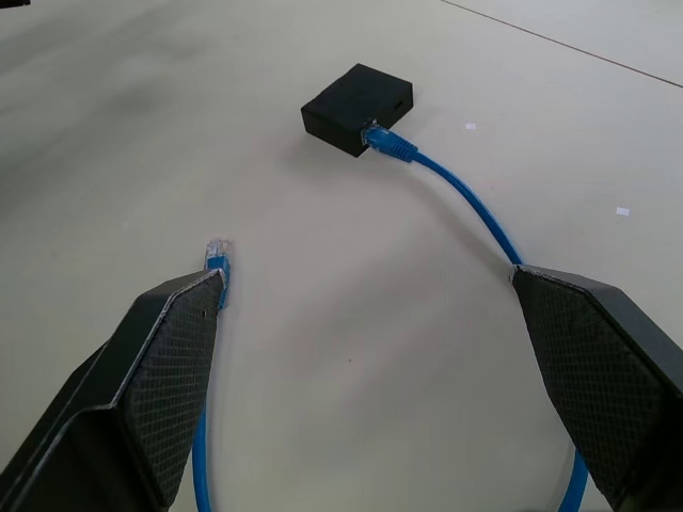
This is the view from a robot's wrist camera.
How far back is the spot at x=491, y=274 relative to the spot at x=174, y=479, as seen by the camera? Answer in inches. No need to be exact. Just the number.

4

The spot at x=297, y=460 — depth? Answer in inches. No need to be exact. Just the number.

6

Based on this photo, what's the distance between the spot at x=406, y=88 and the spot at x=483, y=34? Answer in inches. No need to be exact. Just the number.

4

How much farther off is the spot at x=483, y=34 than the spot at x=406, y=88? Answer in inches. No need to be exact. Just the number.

2

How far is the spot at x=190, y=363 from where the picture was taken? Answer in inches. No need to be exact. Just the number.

3

